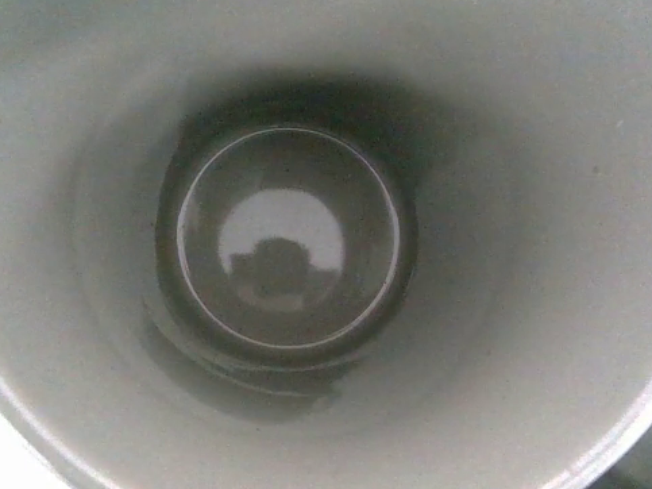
is the cup at (288, 242) further away than 3 inches from cam
(1) No
(2) Yes
2
Tell me the distance from the viewpoint to point (123, 76).
(1) 1.8 inches
(2) 3.6 inches
(3) 0.4 inches
(4) 0.9 inches
2
What's the depth of point (516, 438) in this frame?
(1) 2.5 inches
(2) 11.3 inches
(3) 1.2 inches
(4) 5.3 inches
1
Depth of point (348, 76) from the viewer?
(1) 1.1 inches
(2) 2.3 inches
(3) 10.6 inches
(4) 4.9 inches
4
If you measured straight from point (123, 76) to the cup at (288, 242) with a ruler, what would you get?
(1) 1.5 inches
(2) 0.7 inches
(3) 3.0 inches
3
